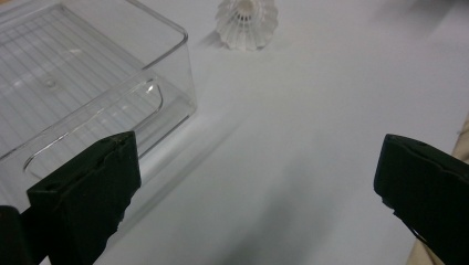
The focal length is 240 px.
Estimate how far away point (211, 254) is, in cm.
16.0
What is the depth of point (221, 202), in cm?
17.8
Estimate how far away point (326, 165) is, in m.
0.197
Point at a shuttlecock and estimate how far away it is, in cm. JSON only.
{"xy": [247, 17], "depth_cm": 25.9}
